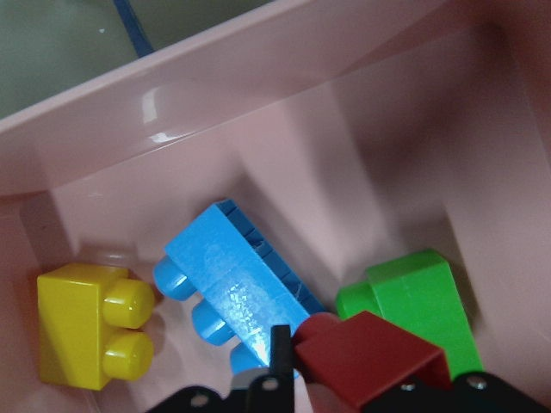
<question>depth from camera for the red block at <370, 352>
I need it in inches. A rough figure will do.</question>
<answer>5</answer>
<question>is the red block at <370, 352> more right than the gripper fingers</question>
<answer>yes</answer>
